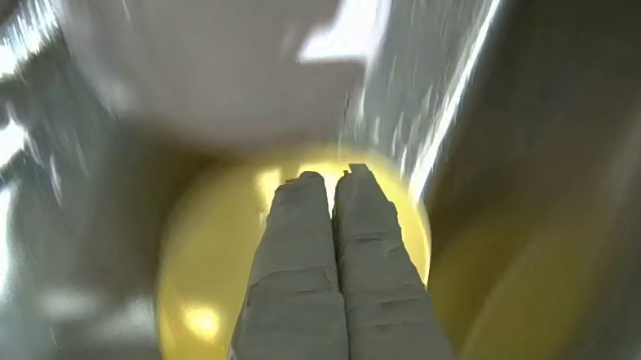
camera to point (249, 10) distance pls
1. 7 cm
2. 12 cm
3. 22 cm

3. 22 cm

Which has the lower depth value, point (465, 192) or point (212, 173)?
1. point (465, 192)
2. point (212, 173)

2. point (212, 173)

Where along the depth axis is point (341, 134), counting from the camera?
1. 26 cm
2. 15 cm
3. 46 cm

1. 26 cm

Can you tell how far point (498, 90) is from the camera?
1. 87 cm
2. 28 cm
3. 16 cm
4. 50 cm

2. 28 cm

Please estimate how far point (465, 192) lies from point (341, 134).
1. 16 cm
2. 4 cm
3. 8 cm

3. 8 cm

